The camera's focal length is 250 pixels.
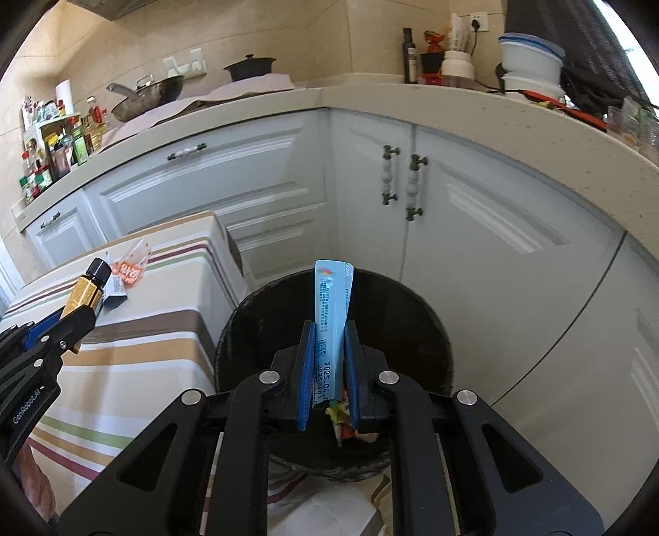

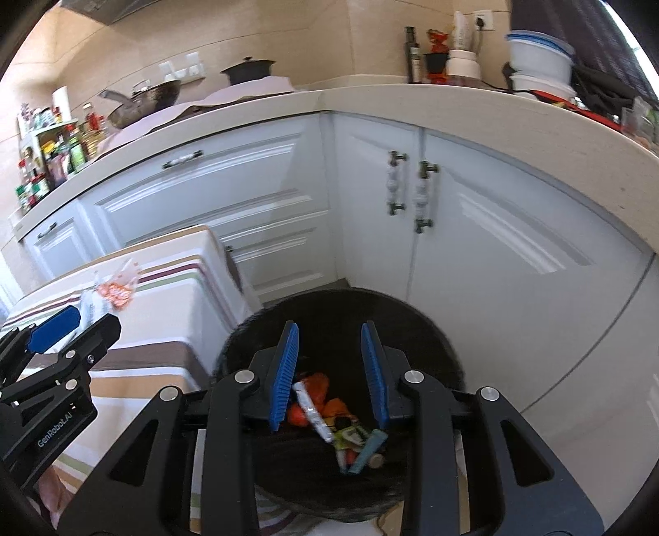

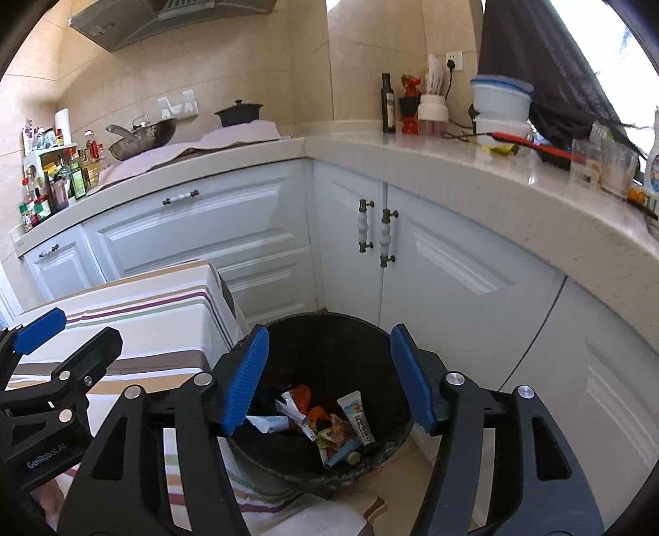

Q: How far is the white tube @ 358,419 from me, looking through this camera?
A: Around 14.1 inches.
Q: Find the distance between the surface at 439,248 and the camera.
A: About 14.3 inches.
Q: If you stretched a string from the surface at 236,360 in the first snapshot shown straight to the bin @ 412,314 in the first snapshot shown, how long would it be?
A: I get 9.3 inches.
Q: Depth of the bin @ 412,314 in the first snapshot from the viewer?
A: Somewhere near 12.6 inches.
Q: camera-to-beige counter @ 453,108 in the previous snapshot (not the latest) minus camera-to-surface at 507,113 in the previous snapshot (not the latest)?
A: The beige counter @ 453,108 in the previous snapshot (not the latest) is farther by 2.5 inches.
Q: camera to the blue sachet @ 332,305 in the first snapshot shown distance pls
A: Estimated at 4.6 inches.
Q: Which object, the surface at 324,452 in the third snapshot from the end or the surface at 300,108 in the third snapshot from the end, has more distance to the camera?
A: Farther: the surface at 300,108 in the third snapshot from the end
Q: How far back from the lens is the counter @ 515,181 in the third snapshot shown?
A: Approximately 7.2 inches.
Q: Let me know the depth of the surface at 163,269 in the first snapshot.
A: It's roughly 11.4 inches from the lens.
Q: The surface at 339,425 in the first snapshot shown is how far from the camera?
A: Around 13.2 inches.
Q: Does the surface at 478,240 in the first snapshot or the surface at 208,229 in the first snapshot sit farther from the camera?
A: My answer is the surface at 208,229 in the first snapshot.
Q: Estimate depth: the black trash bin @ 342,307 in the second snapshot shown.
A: I'd say 13.5 inches.
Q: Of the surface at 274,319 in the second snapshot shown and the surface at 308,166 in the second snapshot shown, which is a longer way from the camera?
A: The surface at 308,166 in the second snapshot shown is farther.
